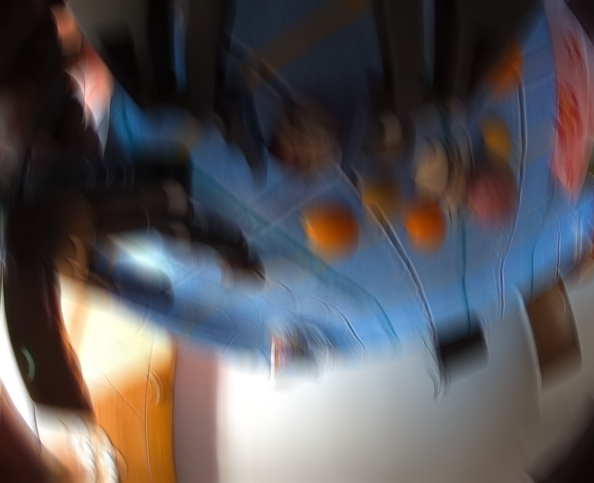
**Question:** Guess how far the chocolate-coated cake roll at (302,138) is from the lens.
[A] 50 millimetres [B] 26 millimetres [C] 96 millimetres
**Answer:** [C] 96 millimetres

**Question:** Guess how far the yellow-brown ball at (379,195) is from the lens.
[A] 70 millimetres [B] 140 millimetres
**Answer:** [B] 140 millimetres

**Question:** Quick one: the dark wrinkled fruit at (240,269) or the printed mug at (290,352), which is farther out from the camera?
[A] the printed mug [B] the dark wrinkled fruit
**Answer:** [A] the printed mug

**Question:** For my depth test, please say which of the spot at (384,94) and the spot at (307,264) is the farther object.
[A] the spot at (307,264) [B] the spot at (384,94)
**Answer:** [A] the spot at (307,264)

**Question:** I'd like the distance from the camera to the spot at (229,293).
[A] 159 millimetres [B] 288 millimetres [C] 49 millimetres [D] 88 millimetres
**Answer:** [B] 288 millimetres

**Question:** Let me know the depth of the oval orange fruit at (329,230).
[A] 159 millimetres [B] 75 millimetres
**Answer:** [A] 159 millimetres

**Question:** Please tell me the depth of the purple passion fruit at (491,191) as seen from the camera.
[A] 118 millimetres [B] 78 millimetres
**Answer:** [A] 118 millimetres

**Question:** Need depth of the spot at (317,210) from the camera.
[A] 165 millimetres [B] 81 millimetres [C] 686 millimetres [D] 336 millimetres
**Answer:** [A] 165 millimetres

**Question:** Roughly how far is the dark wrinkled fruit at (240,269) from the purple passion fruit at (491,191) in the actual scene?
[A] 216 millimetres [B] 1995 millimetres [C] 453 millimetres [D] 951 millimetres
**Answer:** [A] 216 millimetres

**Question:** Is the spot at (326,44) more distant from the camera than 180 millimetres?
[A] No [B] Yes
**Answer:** [A] No

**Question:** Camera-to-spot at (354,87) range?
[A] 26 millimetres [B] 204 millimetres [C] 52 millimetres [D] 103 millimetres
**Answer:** [D] 103 millimetres

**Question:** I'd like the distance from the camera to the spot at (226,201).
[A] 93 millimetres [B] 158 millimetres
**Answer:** [B] 158 millimetres

